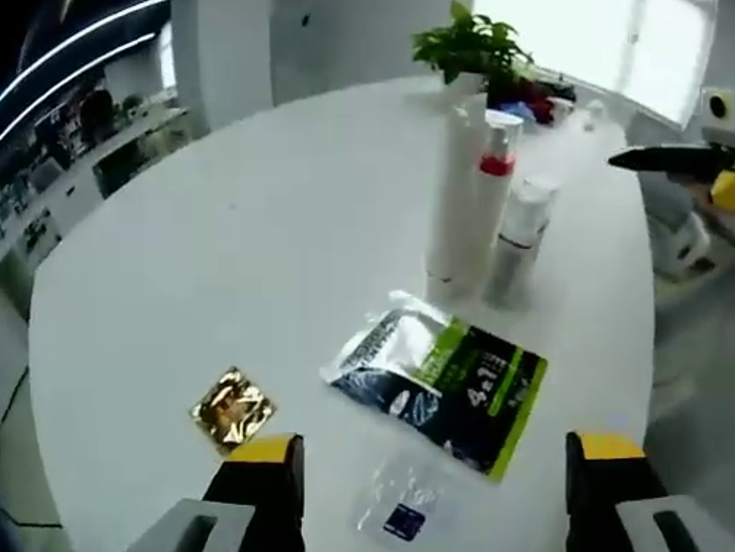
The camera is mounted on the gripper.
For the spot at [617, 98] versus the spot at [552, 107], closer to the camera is the spot at [552, 107].
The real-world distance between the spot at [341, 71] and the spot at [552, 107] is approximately 87 inches.
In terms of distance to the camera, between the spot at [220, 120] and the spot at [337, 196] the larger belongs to the spot at [220, 120].
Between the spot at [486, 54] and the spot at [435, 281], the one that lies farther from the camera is the spot at [486, 54].
